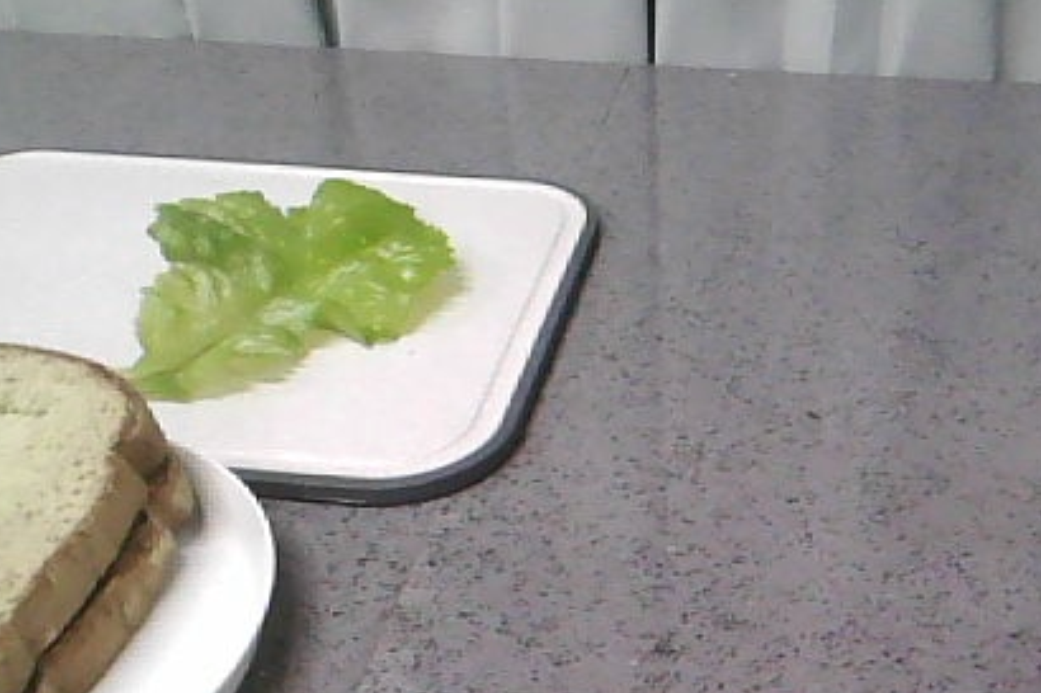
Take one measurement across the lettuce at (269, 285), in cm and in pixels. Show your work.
Real span ≈ 12.2 cm
Edges: (139, 307), (455, 255)
Span in pixels = √((455 - 139)² + (307 - 255)²) = 320 px
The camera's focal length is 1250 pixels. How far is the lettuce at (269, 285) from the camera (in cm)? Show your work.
Depth = focal length × real span / span in pixels = 1250 × 12.2 / 320 = 47.7 cm
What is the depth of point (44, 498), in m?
0.332
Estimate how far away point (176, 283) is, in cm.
46.6
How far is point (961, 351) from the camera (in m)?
0.500
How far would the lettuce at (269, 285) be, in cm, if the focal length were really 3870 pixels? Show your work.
Depth = focal length × real span / span in pixels = 3870 × 12.2 / 320 = 147.5 cm
